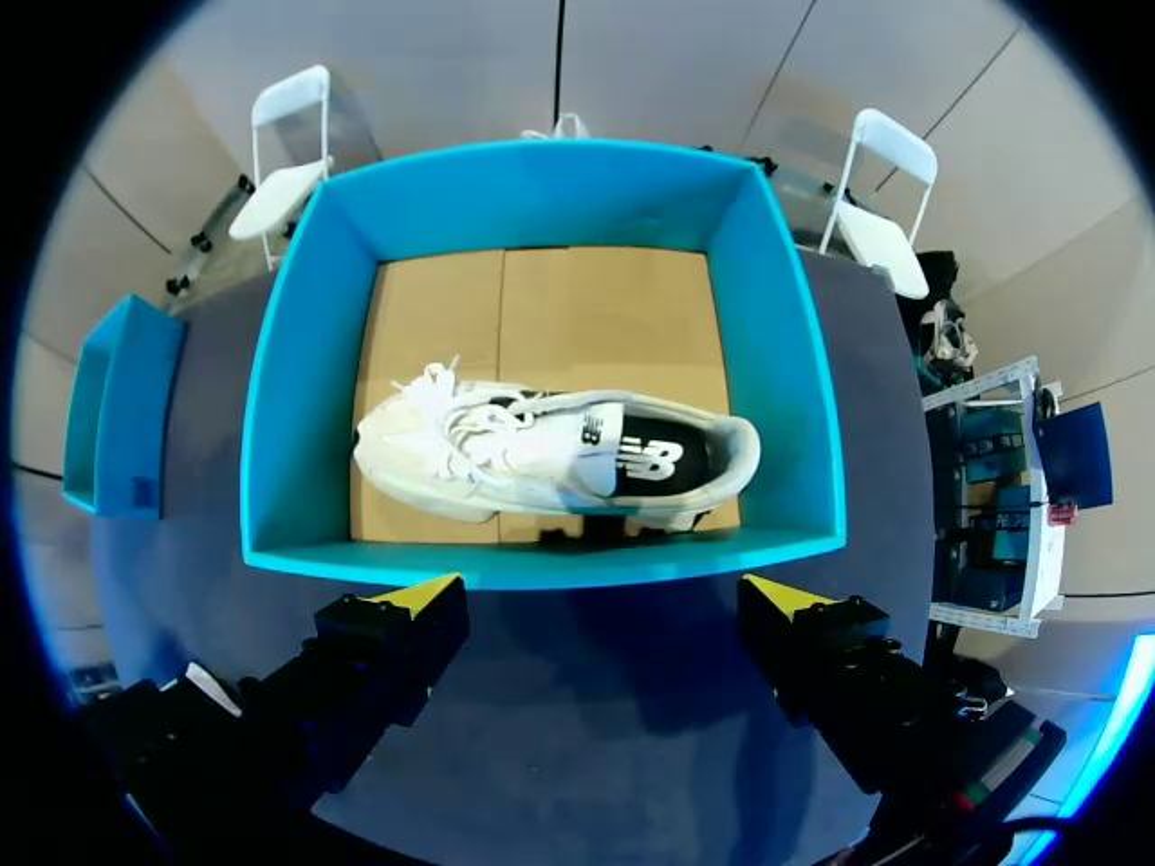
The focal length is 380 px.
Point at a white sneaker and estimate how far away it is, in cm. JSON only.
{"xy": [471, 451], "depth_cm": 22.4}
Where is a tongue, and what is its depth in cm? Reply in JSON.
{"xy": [567, 446], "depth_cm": 21.1}
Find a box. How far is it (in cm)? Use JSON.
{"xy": [511, 193], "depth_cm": 26.6}
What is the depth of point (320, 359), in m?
0.244
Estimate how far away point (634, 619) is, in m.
0.303
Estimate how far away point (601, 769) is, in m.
0.272
